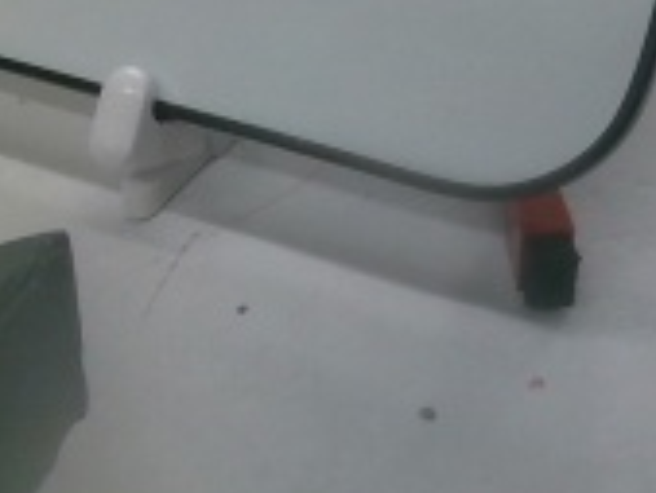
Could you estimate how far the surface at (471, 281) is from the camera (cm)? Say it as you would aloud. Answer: Eighteen centimetres
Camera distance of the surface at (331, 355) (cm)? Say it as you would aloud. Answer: Seventeen centimetres
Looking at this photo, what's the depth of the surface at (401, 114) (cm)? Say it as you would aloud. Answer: Sixteen centimetres
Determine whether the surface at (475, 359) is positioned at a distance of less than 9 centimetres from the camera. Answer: Nope
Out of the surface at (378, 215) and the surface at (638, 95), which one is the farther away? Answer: The surface at (378, 215)
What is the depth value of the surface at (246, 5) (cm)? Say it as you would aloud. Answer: Eighteen centimetres
